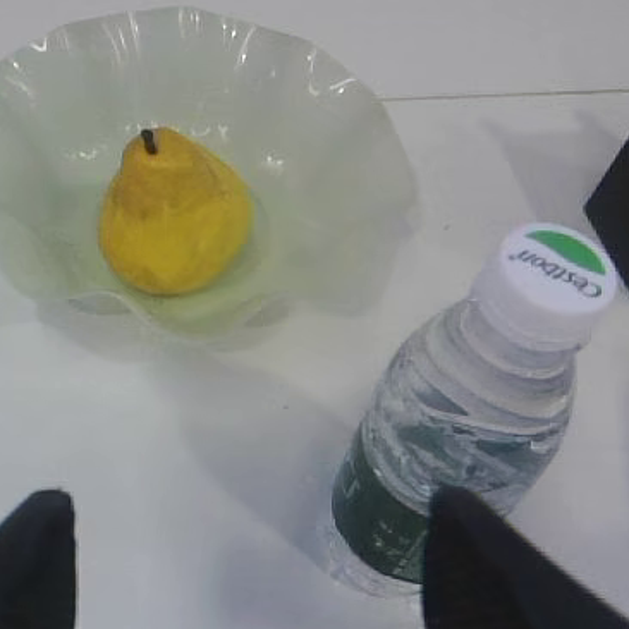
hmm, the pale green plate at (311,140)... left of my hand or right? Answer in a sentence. To bring the tool in line with the pale green plate at (311,140), nudge it right.
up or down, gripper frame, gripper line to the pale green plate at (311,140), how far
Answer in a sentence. The up/down move of the end effector in its own frame that lines it up with the pale green plate at (311,140) is 0.6 cm up.
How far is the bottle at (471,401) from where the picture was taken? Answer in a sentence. From the lens, the bottle at (471,401) is about 24.3 cm away.
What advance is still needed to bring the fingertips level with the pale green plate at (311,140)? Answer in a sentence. Projected onto the approach axis, the distance from the fingertips to the pale green plate at (311,140) comes to 36.1 cm.
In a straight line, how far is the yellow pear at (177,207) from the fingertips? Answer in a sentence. The straight-line distance between the gripper tips and the yellow pear at (177,207) is 26.4 cm.
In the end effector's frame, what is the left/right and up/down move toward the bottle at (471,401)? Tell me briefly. You'd move 6.5 cm right and 3.1 cm down.
